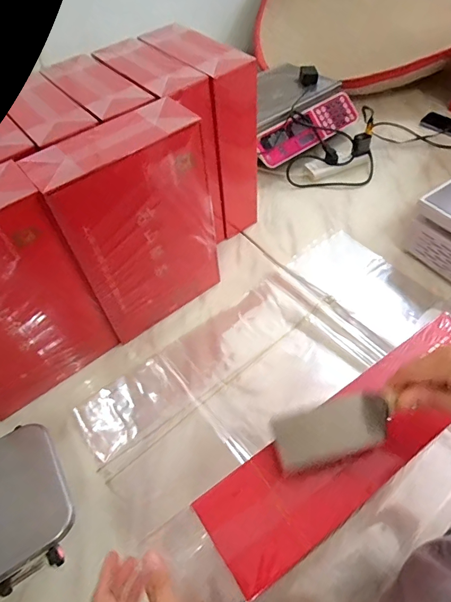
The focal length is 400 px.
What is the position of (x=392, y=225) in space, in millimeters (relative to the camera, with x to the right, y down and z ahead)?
(382, -171, 906)

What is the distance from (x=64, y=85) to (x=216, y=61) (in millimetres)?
253

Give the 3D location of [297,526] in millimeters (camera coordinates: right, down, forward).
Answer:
(64, 201, 354)

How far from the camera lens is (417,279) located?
32.00 inches

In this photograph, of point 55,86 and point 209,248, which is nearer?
point 55,86

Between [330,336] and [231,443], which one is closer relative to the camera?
[231,443]

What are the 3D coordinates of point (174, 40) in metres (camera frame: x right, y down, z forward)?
(-0.093, -0.473, 0.720)

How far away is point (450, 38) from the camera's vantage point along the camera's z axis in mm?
1473

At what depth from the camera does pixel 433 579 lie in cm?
36.3

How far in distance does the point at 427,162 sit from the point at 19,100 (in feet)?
3.14

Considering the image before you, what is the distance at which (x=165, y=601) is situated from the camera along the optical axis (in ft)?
0.99

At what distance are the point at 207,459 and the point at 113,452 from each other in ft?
0.50

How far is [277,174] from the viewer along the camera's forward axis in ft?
3.24

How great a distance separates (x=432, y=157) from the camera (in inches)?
41.41

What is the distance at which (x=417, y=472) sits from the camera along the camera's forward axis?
61.2 centimetres

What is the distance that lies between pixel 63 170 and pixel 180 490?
486mm

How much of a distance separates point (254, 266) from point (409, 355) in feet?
1.52

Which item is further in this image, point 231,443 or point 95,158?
point 231,443

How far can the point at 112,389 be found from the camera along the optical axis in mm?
698

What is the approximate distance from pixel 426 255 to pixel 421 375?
54.3 cm

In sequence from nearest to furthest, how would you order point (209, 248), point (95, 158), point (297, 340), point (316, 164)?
1. point (95, 158)
2. point (297, 340)
3. point (209, 248)
4. point (316, 164)

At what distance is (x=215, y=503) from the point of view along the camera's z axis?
1.181 feet

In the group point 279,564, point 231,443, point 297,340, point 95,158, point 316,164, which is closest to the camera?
point 279,564
